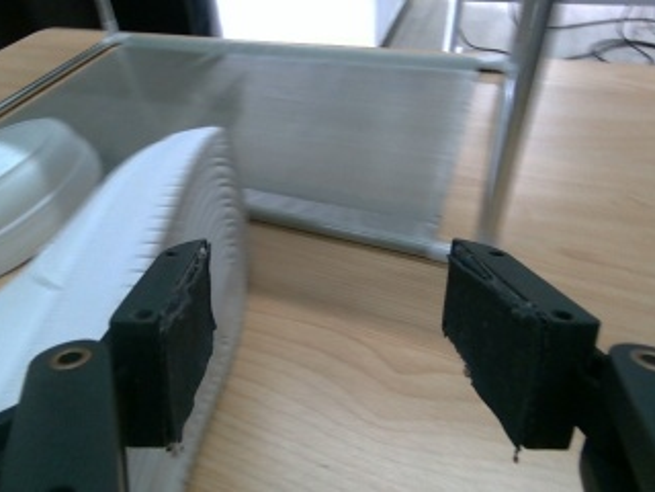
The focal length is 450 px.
Give the depth of pixel (627, 380) relative to the camera. -> 6.5 centimetres.
what is distance of pixel (635, 320) to the camera -> 23.9 centimetres.
How much greater is the camera distance to pixel (129, 68) than to pixel (533, 253)? -> 21.0 centimetres.
Pixel (533, 171) is how far from the camera? -> 32.5 centimetres.
the depth at pixel (250, 290)? -> 25.9 centimetres.
